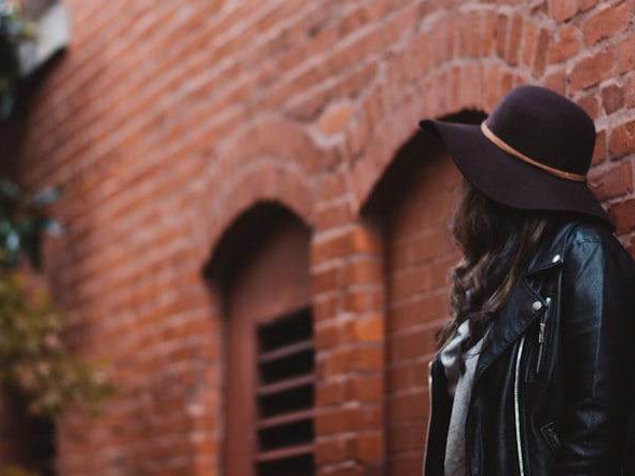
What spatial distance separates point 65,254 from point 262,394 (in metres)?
2.15

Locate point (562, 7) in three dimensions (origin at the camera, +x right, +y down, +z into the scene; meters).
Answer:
(0.62, -0.59, 3.87)

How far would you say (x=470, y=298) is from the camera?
11.1 feet

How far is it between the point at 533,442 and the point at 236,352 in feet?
9.71

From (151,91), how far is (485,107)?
8.90ft

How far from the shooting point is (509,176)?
3.34 m

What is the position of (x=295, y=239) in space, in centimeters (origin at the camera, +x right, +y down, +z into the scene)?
(-8, 1, 558)

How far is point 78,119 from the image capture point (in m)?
7.42

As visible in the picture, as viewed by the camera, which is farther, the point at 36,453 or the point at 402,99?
the point at 36,453

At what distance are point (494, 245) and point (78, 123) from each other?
4350mm

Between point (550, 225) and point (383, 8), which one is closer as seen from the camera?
point (550, 225)

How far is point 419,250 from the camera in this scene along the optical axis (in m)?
4.66

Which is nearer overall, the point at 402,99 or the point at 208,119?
the point at 402,99

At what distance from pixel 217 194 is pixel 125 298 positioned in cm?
111

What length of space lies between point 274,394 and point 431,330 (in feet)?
4.16

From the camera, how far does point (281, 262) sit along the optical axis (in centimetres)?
568

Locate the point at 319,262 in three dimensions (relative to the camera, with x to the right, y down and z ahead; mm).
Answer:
(7, 81, 5092)

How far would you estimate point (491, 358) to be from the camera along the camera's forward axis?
3190 mm

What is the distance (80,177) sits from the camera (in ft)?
24.2

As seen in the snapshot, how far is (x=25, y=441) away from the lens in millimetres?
8167

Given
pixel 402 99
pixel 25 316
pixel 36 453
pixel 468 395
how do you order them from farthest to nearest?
pixel 36 453 > pixel 25 316 > pixel 402 99 > pixel 468 395

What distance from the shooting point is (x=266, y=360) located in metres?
5.70

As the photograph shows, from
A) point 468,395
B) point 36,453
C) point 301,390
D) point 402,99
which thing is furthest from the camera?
point 36,453
